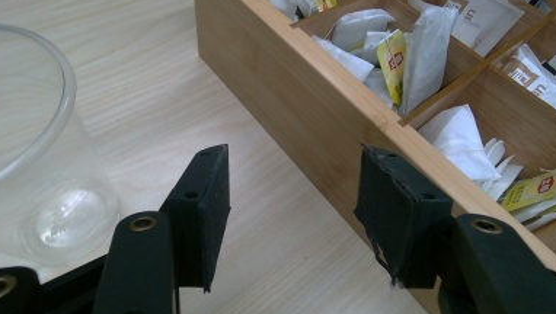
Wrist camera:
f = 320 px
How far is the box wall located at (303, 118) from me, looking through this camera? 0.169 m
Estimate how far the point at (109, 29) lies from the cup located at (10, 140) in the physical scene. 0.152 m
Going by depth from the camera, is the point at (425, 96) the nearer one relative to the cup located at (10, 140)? No
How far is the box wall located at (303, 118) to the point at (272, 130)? 0.038 m
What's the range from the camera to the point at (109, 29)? 0.242 m
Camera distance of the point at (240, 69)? 0.197 m
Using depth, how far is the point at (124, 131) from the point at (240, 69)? 0.084 m
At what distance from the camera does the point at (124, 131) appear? 0.197 m
